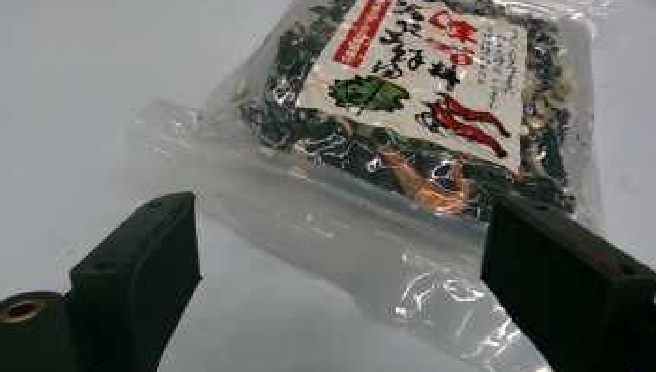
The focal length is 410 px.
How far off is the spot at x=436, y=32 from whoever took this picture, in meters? 0.23
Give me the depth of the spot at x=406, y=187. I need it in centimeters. 16
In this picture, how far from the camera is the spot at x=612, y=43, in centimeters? 27
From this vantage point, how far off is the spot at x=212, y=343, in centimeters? 14
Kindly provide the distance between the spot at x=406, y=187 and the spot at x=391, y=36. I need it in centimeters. 10
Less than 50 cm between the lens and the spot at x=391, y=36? Yes
